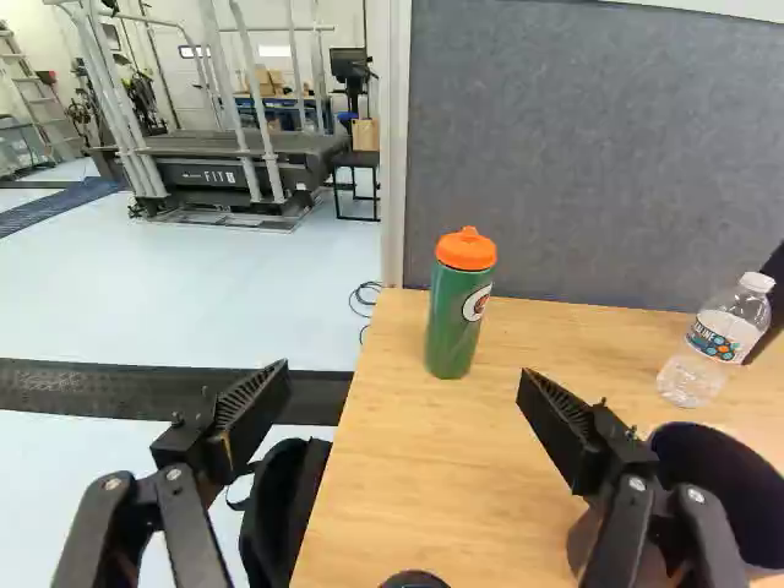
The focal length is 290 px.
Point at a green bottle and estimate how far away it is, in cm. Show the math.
Pixel: (463, 266)
Opposite edges: (430, 298), (484, 306)
Size in the image = √((484 − 430)² + (306 − 298)²) = 55 px
True size ≈ 6.7 cm
Distance from the camera = focal length × true size / size in the image = 290 × 6.7 / 55 = 35.3 cm
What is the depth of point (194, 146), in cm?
249.1
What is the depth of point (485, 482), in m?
0.331
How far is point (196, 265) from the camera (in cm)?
215.8
